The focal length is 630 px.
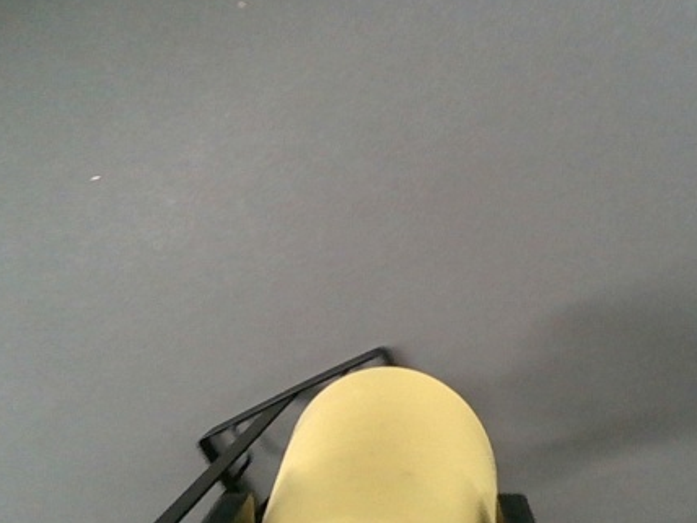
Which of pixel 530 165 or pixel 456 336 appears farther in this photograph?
pixel 456 336

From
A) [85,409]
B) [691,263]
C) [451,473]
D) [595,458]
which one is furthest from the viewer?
[85,409]

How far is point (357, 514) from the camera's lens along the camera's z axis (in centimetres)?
12.7

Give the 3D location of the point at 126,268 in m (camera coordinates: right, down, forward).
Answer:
(-0.129, 0.005, 0.381)

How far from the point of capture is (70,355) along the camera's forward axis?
40.3 centimetres

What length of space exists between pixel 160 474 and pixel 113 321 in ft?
0.334

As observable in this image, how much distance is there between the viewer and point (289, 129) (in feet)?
1.114

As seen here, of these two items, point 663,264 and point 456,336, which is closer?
point 663,264

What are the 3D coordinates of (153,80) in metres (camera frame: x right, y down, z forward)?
(-0.104, -0.096, 0.355)

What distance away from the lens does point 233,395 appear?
0.376 meters

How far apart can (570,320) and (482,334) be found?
0.151ft

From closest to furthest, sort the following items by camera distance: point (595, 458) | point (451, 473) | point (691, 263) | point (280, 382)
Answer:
point (451, 473), point (691, 263), point (595, 458), point (280, 382)

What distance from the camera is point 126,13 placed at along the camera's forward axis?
1.159ft

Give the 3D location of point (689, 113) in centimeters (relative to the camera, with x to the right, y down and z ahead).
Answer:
(15.9, -6.9, 28.5)

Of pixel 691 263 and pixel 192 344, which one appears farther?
pixel 192 344

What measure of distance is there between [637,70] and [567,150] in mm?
47

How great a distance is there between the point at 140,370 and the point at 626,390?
0.281 meters

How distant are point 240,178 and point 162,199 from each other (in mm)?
49

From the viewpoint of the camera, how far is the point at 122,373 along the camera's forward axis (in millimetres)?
394

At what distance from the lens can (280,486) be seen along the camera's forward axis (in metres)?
0.152

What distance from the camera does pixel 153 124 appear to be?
0.360 m

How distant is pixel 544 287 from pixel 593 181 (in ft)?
0.189

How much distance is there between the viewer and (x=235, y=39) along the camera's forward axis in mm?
339
